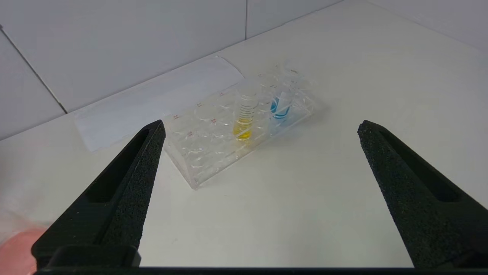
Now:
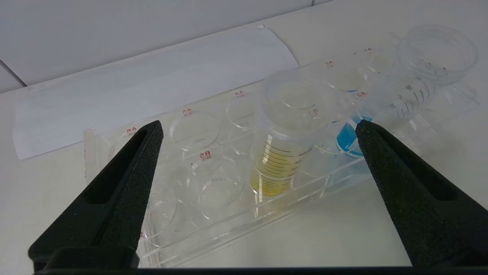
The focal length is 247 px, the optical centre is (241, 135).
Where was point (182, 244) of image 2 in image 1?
[202, 173]
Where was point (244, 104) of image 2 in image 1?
[217, 103]
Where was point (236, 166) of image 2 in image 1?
[221, 134]
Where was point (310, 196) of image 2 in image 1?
[261, 141]
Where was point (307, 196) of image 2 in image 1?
[260, 142]
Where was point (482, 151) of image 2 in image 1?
[340, 109]
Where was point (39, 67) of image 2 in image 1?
[77, 98]
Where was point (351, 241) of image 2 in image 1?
[283, 157]
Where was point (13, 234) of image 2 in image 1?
hidden
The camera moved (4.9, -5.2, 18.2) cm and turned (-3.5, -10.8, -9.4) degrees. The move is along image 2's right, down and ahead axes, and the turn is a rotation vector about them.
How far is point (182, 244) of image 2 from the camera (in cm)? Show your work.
In image 1: (202, 173)
Lens distortion: small
Corrected for the turn = (202, 173) rotated by (3.5, 10.8, 9.4) degrees = (244, 154)
Disparity in y = 154 - 244 = -90 px
Pixels from centre = 154 - 135 = 19 px
Depth = (focal length · move down - pixels from centre · move ahead) / disparity = (247 · (-5.2) - 19 · 18.2) / (-90) = (-1284.4 - 345.8) / (-90) = -1630.2 / (-90) = 18.1 cm
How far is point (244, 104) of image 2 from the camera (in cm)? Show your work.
In image 1: (217, 103)
Lens distortion: small
Corrected for the turn = (217, 103) rotated by (3.5, 10.8, 9.4) degrees = (270, 88)
Disparity in x = 270 - 244 = 26 px
Pixels from centre = 270 - 241 = 29 px
Depth = (focal length · move right - pixels from centre · move ahead) / disparity = (247 · 4.9 - 29 · 18.2) / 26 = (1210.3 - 527.8) / 26 = 682.5 / 26 = 26.2 cm
